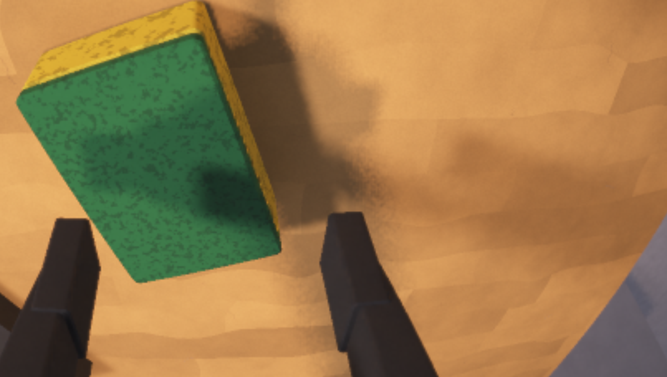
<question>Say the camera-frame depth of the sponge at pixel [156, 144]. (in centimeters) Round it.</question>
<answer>15 cm</answer>
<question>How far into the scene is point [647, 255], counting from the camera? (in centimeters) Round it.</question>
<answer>203 cm</answer>
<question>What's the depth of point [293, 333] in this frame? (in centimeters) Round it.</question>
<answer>30 cm</answer>
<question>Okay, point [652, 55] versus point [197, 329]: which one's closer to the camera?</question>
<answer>Point [652, 55]</answer>
